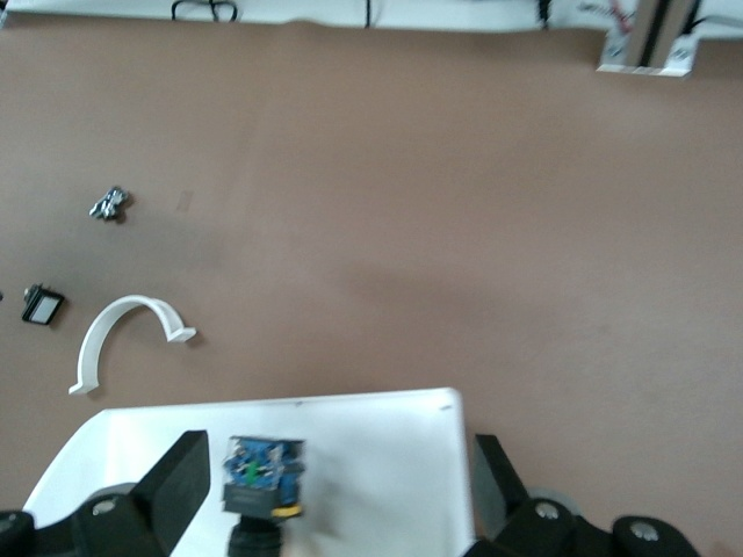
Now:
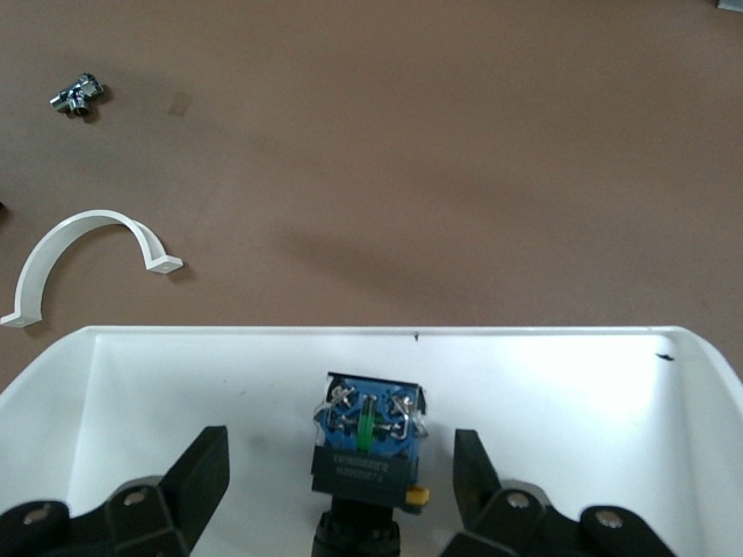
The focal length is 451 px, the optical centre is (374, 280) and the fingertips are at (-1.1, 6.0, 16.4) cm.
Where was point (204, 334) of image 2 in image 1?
[176, 412]
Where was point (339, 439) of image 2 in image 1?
[237, 478]
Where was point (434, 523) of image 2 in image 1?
[314, 525]
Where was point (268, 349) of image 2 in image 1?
[213, 419]
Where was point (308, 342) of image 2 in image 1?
[235, 412]
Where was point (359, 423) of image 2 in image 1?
[248, 468]
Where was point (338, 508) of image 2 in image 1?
[240, 522]
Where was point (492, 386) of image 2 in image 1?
[345, 434]
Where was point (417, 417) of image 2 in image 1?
[284, 460]
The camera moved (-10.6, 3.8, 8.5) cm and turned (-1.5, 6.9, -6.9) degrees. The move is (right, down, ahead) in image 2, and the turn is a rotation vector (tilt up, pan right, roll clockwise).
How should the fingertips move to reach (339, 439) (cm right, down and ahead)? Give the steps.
In image 1: (237, 478)
Lens distortion: small
Without the rotation = (237, 478) rotated by (1.5, -6.9, 6.9) degrees = (154, 451)
Disparity in x = 154 - 339 = -185 px
Pixels from centre = 154 - 374 = -220 px
Depth = (focal length × move right - pixels from centre × move ahead) / disparity = (451 × (-10.6) - (-220) × 8.5) / (-185) = (-4780.6 - (-1870)) / (-185) = -2910.6 / (-185) = 15.7 cm
Right of the camera = (x - centre x) × depth / focal length = (339 - 374) × 15.7 / 451 = -1.2 cm
Down from the camera = (y - centre y) × depth / focal length = (439 - 280) × 15.7 / 451 = 5.5 cm
From the fingertips = (right, down, depth) - fingertips = (-1.2, 5.5, 15.7) - (-1.1, 6.0, 16.4) = (-0.1, -0.5, -0.7) cm
If I closed now, would that point be between the fingertips? yes
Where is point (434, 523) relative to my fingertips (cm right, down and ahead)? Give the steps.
In image 1: (314, 525)
Lens distortion: small
Without the rotation = (314, 525) rotated by (1.5, -6.9, 6.9) degrees = (230, 504)
Disparity in x = 230 - 434 = -204 px
Pixels from centre = 230 - 374 = -144 px
Depth = (focal length × move right - pixels from centre × move ahead) / disparity = (451 × (-10.6) - (-144) × 8.5) / (-204) = (-4780.6 - (-1224)) / (-204) = -3556.6 / (-204) = 17.4 cm
Right of the camera ≈ 2.4 cm
Down from the camera ≈ 9.5 cm
From the fingertips = (right, down, depth) - fingertips = (2.4, 9.5, 17.4) - (-1.1, 6.0, 16.4) = (3.5, 3.5, 1.0) cm
If I closed now, would that point be between the fingertips? no
